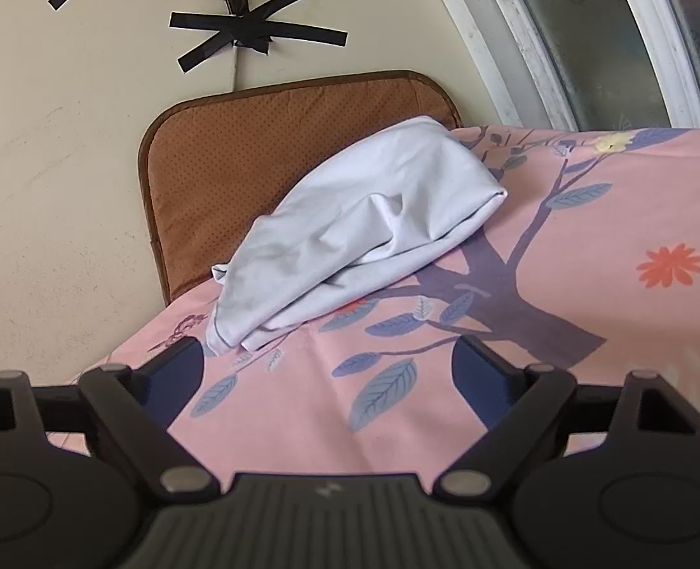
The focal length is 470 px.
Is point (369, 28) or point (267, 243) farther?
point (369, 28)

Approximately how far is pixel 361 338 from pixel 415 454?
10.8 centimetres

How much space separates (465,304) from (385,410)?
78 mm

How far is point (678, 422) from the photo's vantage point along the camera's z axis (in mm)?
73

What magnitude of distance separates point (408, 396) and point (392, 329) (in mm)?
61

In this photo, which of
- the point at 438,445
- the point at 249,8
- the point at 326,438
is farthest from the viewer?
the point at 249,8

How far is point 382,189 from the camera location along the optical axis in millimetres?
360

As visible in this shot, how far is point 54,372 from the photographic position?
536 millimetres

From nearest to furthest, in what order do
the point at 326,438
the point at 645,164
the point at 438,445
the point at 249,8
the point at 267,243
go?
the point at 438,445
the point at 326,438
the point at 645,164
the point at 267,243
the point at 249,8

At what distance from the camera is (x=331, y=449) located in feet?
0.685

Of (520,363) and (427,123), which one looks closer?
(520,363)

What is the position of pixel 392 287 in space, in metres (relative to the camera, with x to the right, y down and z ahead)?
(0.028, 0.002, 0.320)

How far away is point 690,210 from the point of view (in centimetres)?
20.5

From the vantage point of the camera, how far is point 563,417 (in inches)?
3.11

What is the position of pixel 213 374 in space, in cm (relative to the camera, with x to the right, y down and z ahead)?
(-9.9, 6.7, 33.7)

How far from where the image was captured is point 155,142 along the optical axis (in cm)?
49.7

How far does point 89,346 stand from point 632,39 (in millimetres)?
732

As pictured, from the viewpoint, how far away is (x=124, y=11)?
1.484 feet

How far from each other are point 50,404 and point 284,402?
19.3cm

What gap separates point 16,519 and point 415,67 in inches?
24.71

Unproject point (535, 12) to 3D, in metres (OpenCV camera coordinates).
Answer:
(0.242, -0.335, 0.500)

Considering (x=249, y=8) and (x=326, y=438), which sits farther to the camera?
(x=249, y=8)

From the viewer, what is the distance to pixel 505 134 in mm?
457
